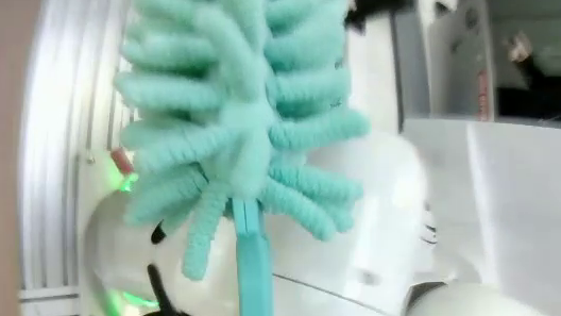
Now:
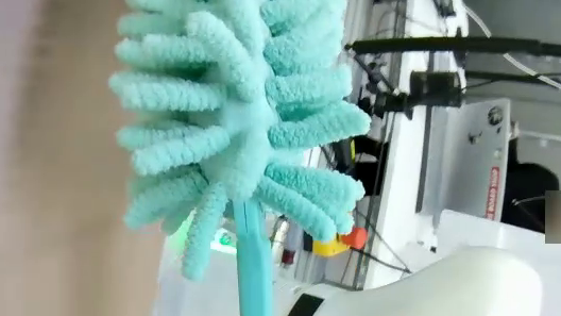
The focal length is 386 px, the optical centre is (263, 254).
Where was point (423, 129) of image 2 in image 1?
[389, 43]
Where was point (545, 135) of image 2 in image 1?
out of view
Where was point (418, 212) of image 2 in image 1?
[399, 131]
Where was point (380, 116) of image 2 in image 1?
hidden
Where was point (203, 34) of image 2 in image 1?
moved
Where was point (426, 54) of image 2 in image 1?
out of view
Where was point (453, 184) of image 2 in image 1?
[443, 99]
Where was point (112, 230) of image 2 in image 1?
out of view
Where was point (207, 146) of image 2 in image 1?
moved
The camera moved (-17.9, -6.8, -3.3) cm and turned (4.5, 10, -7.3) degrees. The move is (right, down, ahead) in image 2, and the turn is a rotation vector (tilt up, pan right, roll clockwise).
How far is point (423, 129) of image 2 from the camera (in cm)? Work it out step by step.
Match in image 1: (389, 43)
Lens distortion: too large to triangulate
Depth ≈ 79.3 cm
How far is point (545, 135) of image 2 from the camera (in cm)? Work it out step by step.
Match in image 1: out of view, so can't triangulate
Depth ≈ 190.7 cm
